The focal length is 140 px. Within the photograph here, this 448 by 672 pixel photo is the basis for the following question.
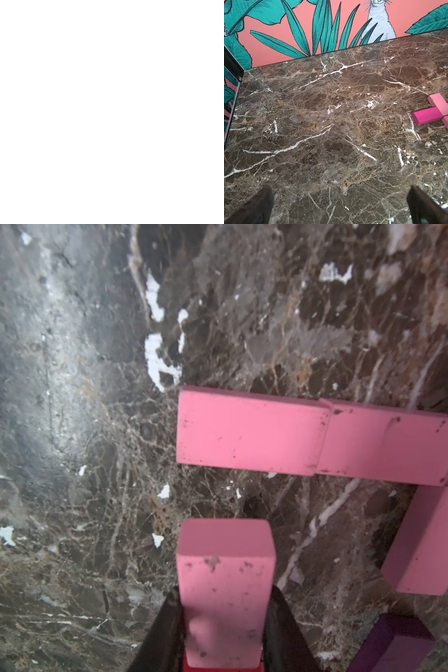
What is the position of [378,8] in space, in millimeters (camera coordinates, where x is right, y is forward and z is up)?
(142, 476, 324)

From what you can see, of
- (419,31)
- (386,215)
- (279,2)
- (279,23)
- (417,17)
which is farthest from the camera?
(419,31)

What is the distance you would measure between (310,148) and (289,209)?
4.70 inches

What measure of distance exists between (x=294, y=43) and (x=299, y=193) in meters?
0.451

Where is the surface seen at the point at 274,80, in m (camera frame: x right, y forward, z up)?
(-0.205, 0.484, 0.098)

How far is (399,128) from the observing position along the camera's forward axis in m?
0.347

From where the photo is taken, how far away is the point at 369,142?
33.7 centimetres

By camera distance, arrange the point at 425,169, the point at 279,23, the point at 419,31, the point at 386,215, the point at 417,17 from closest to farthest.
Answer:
the point at 386,215
the point at 425,169
the point at 279,23
the point at 417,17
the point at 419,31

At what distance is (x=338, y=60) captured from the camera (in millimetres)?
497

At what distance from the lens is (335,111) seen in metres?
0.394

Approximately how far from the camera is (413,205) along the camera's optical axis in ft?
0.291

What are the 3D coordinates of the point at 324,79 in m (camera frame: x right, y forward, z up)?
(-0.036, 0.460, 0.097)

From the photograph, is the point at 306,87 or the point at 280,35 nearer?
the point at 306,87

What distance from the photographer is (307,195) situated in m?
0.296

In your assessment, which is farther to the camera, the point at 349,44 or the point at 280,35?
the point at 349,44

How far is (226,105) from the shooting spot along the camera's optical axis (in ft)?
1.585

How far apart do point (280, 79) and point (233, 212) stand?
34.6 centimetres

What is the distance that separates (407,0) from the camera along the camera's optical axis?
0.471 meters

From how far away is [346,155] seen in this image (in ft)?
1.076

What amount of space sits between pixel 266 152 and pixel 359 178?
0.754 feet

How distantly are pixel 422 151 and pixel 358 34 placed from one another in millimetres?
425

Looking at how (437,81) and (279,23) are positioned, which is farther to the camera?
(279,23)

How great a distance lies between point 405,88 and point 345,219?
34.2 cm
